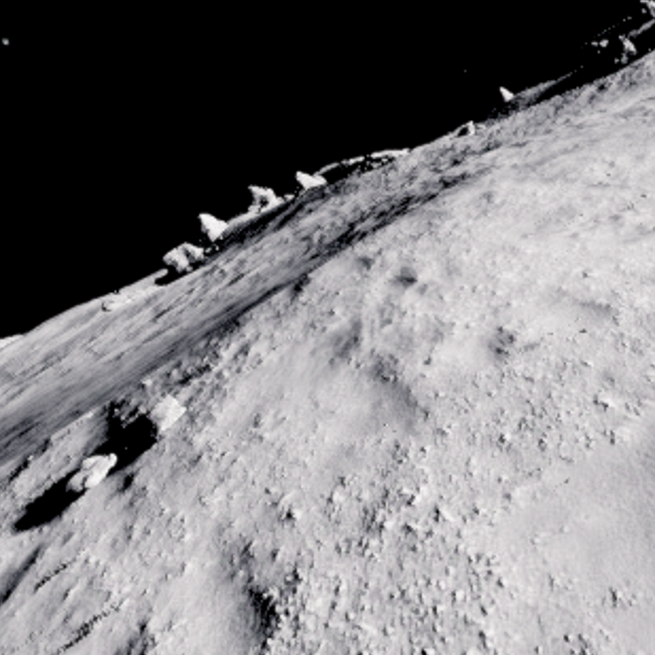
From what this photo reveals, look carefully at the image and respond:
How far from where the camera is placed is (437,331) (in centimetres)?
762

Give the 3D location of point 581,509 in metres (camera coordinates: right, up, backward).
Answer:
(1.74, -1.19, -4.78)

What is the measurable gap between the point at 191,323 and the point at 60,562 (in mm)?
11034

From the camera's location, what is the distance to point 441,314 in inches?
312

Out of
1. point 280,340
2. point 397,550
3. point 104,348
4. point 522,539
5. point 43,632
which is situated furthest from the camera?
point 104,348

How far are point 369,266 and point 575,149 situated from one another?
23.0 feet

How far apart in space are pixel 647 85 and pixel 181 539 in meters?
27.8

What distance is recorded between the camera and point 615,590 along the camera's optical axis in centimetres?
420

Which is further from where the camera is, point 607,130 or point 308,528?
point 607,130

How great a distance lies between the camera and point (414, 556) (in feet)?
16.6

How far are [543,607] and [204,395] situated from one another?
4.76 meters

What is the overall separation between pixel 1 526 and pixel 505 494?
18.0 feet

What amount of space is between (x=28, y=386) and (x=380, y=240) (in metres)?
15.8

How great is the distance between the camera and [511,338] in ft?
22.7

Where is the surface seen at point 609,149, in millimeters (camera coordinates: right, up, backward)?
(5651, 3581, -12803)

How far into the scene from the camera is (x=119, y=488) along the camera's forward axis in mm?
7536

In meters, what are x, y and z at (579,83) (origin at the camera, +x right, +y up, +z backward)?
(28.70, 27.75, -71.68)

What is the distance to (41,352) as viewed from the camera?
29022mm

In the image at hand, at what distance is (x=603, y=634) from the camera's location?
401cm

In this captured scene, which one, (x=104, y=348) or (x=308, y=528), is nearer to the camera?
(x=308, y=528)

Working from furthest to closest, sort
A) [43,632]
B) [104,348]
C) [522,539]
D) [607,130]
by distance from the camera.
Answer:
[104,348] → [607,130] → [43,632] → [522,539]

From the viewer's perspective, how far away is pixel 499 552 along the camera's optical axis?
4.78m

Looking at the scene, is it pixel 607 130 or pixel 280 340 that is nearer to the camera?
pixel 280 340
